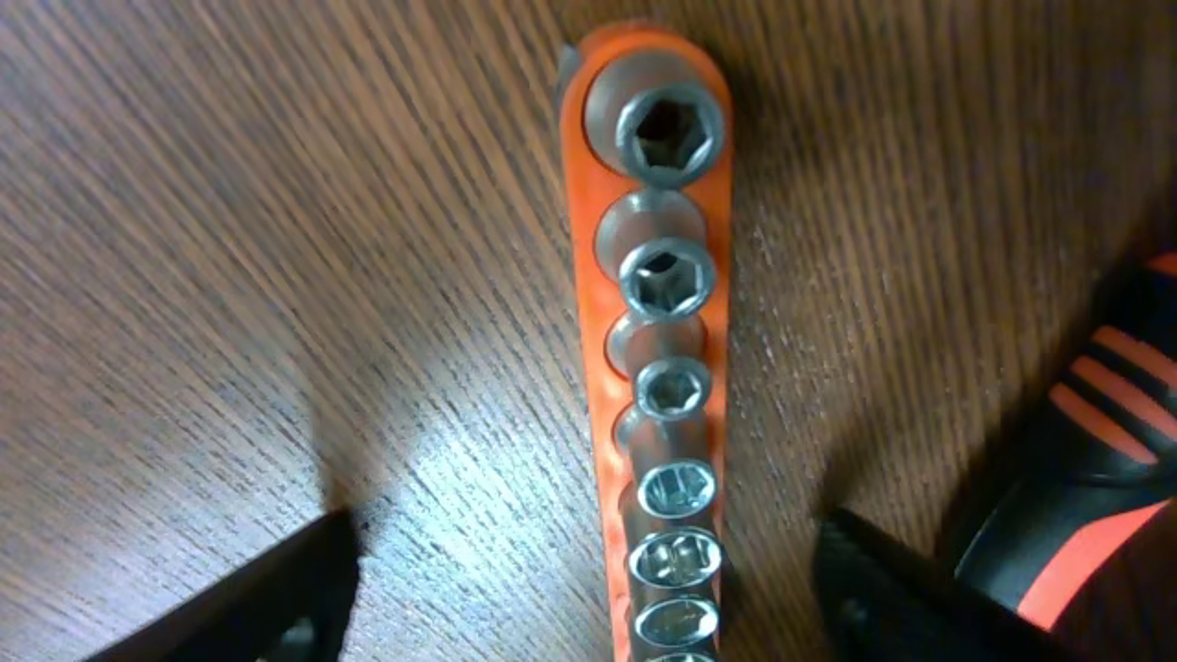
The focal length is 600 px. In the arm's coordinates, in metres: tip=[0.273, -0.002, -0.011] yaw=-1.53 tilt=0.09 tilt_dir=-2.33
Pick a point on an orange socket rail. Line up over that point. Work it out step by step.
Orange socket rail: pixel (594, 184)
Spot straight below the gripper: (582, 525)
Error right in the picture ≈ 0.001 m
Error up in the picture ≈ 0.060 m
Picture right, in the arm's axes = (cos(yaw), sin(yaw)) = (cos(-1.53), sin(-1.53)) = (0.041, -0.999)
Picture up, in the arm's axes = (-sin(yaw), cos(yaw)) = (0.999, 0.041)
Move = error right * picture right + error up * picture up = 0.001 * (0.041, -0.999) + 0.060 * (0.999, 0.041) = (0.060, 0.001) m
New position = tip + move = (0.273, -0.002) + (0.060, 0.001) = (0.333, -0.001) m
Distance to move = sqrt(0.060^2 + 0.001^2) = 0.060 m
Lined up already (within 0.02 m)? 0.060 >= 0.02, so no
